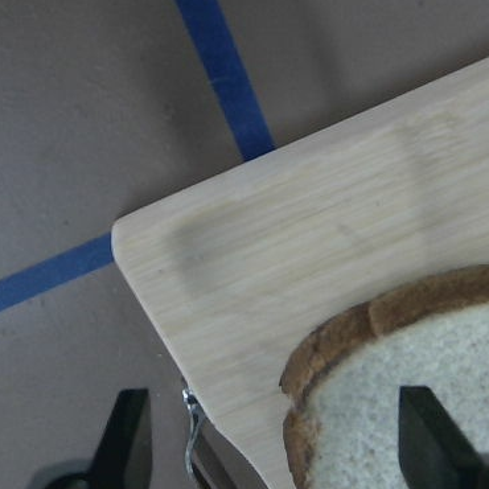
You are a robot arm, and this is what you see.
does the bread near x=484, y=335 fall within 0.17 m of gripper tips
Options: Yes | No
Yes
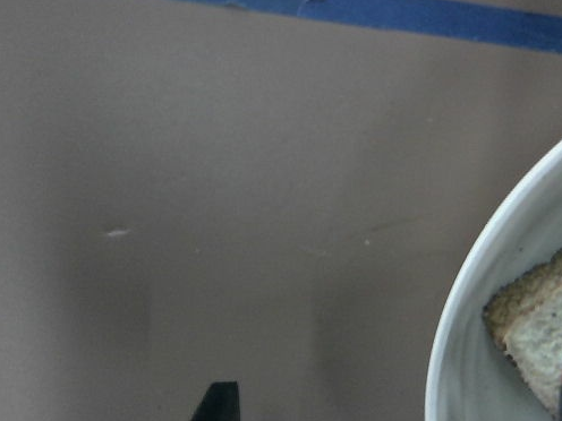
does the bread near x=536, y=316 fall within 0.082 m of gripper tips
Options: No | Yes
Yes
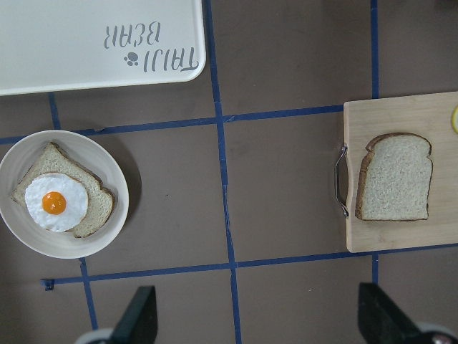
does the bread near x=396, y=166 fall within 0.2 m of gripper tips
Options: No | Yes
No
